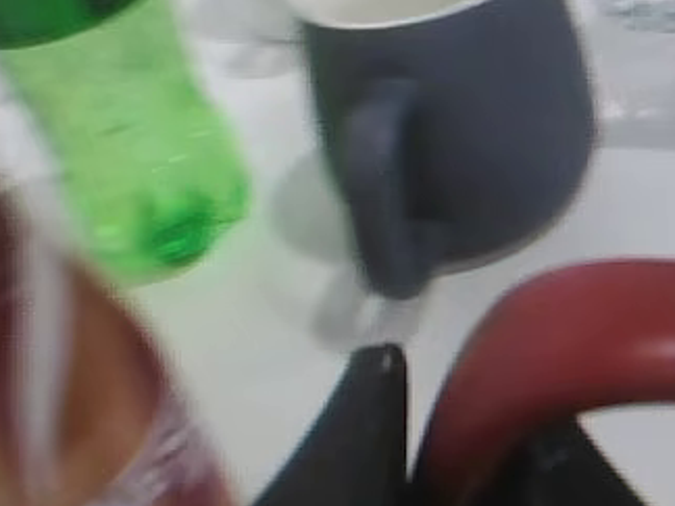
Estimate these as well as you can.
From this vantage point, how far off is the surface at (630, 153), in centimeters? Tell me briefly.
Depth: 32.8 cm.
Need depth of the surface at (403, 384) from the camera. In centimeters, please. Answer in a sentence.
Its depth is about 10.9 cm.
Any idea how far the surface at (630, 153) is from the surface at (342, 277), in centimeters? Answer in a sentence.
That's roughly 10.2 cm.
